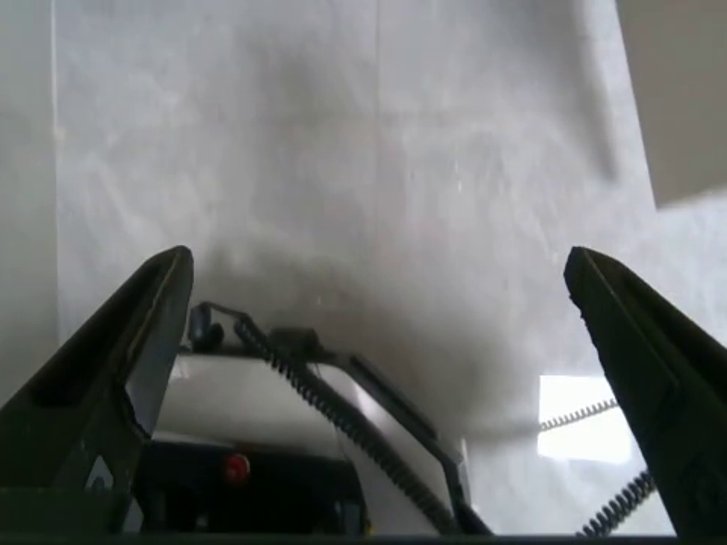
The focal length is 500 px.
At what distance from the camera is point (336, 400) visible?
492 millimetres

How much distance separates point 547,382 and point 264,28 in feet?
2.257

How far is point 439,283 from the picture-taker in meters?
0.718

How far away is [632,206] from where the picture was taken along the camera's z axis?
0.672 metres

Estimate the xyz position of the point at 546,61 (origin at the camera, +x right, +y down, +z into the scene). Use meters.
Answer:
(0.255, -0.296, 0.700)

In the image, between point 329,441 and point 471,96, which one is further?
point 471,96

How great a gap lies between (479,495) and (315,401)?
0.364 m

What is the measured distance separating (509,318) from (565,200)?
0.587ft

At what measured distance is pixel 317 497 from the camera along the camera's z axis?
19.97 inches

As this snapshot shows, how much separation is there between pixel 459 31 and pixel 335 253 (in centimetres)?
37.2

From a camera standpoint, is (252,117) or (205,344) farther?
(252,117)

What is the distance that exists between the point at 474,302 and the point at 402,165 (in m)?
0.224

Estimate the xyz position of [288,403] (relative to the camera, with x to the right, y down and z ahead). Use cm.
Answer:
(-7.7, 13.4, 50.7)

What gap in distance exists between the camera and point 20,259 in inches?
30.92

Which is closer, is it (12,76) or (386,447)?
(386,447)

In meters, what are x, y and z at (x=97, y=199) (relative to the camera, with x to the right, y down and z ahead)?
(-0.459, -0.127, 0.840)

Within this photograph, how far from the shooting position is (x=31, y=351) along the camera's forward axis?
81.5 cm

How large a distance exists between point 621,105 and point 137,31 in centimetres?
76.9

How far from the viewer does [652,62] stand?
49.6 cm

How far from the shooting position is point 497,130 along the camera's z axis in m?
0.708

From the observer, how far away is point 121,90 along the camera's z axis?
83.2cm
